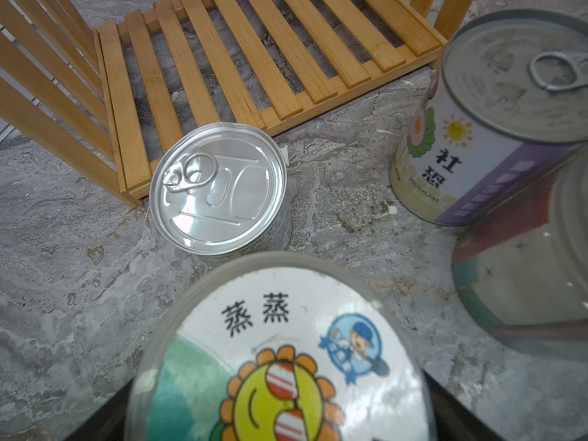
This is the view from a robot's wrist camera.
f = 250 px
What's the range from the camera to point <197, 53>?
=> 25.7 cm
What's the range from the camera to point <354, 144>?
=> 20.4 cm
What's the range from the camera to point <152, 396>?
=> 6.2 cm
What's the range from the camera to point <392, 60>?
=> 20.3 cm
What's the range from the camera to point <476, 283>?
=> 14.2 cm
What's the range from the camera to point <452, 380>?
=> 14.5 cm
